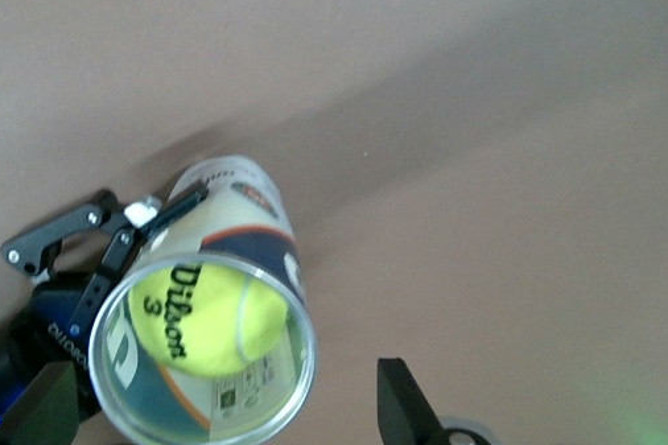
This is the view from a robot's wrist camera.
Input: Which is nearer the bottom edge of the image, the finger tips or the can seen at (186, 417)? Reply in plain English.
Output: The can seen at (186, 417) is closer to the bottom edge than the finger tips.
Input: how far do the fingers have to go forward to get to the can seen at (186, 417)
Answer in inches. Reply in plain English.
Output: The gripper's remaining advance to be level with the can seen at (186, 417) is 1.7 in.
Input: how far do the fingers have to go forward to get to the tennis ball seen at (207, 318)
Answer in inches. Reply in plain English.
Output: The gripper's remaining advance to be level with the tennis ball seen at (207, 318) is 1.4 in.
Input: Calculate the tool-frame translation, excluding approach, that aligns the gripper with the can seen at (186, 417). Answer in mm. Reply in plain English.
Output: In the gripper's own frame, pointing the fingers straight at the can seen at (186, 417) calls for a shift of 20 mm left and 44 mm down.
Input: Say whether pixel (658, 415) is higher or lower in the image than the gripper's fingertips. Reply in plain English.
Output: In the image, pixel (658, 415) appears lower than the gripper's fingertips.
